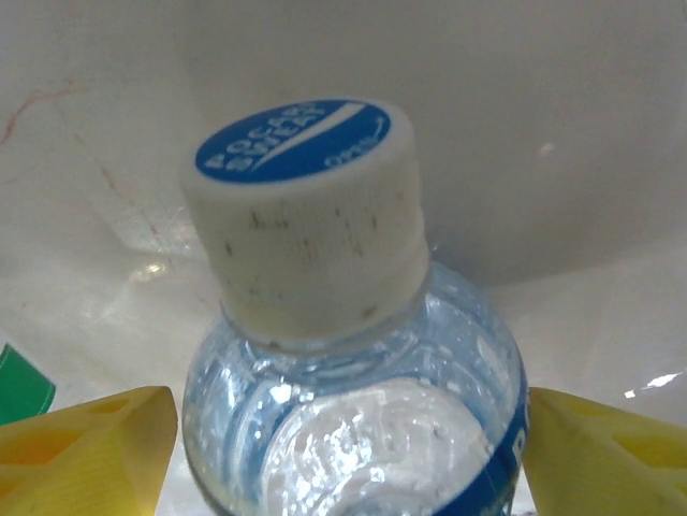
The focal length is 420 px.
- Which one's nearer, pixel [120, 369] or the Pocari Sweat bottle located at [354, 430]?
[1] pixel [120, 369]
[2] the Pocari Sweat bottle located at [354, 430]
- [2]
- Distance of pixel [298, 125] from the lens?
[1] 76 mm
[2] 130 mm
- [1]
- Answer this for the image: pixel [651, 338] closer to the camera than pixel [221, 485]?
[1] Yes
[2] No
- [2]
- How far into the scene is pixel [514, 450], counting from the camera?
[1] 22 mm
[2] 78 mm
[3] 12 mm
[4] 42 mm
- [2]
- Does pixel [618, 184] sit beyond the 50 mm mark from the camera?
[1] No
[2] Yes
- [2]
